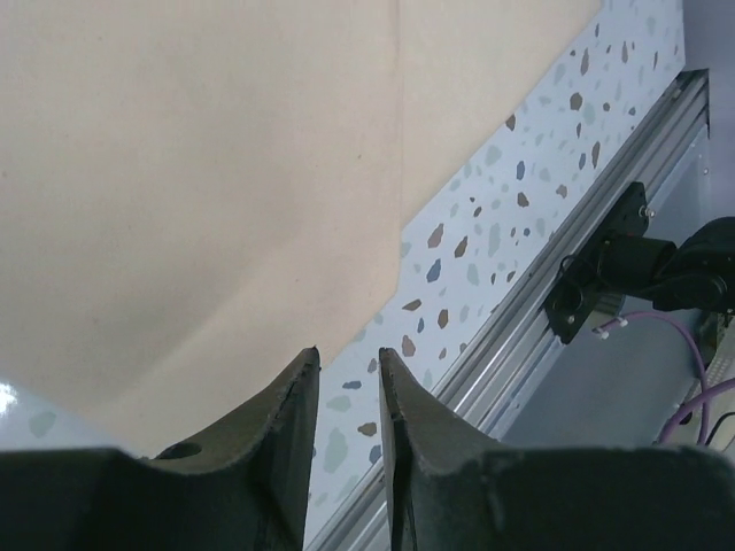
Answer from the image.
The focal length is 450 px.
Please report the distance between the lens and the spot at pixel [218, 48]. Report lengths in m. It's 0.207 m away.
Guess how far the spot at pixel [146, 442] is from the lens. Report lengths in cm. The camera is 23.0 cm from the spot at pixel [146, 442].
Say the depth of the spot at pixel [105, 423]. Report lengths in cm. 21.5 cm.
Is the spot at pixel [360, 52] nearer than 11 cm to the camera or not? No
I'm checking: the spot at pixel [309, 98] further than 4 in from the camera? Yes
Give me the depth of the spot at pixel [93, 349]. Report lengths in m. The spot at pixel [93, 349] sits about 0.204 m away.
